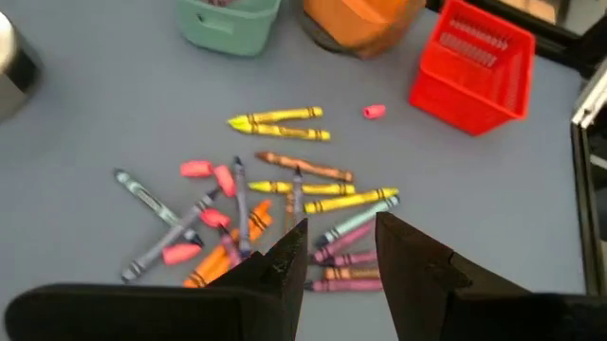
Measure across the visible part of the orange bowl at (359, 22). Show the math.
Physical size ≈ 12.4 cm
Edges: (303, 29), (408, 29)
Apparent size = 408 − 303 = 105 px
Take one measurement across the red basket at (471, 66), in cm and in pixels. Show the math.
Physical size ≈ 11.7 cm
Edges: (424, 47), (528, 96)
Apparent size = √((528 − 424)² + (96 − 47)²) = 115 px
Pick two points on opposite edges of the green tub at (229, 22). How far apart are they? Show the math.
Physical size ≈ 9.2 cm
Edges: (179, 28), (270, 28)
Apparent size = 270 − 179 = 91 px
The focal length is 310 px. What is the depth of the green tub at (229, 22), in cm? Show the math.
Distance from the camera = focal length × physical size / apparent size = 310 × 9.2 / 91 = 31.3 cm
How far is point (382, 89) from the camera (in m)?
0.352
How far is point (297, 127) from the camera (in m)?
0.304
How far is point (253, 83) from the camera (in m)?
0.320
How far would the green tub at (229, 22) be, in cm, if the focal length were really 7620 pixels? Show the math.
Distance from the camera = focal length × physical size / apparent size = 7620 × 9.2 / 91 = 770.4 cm
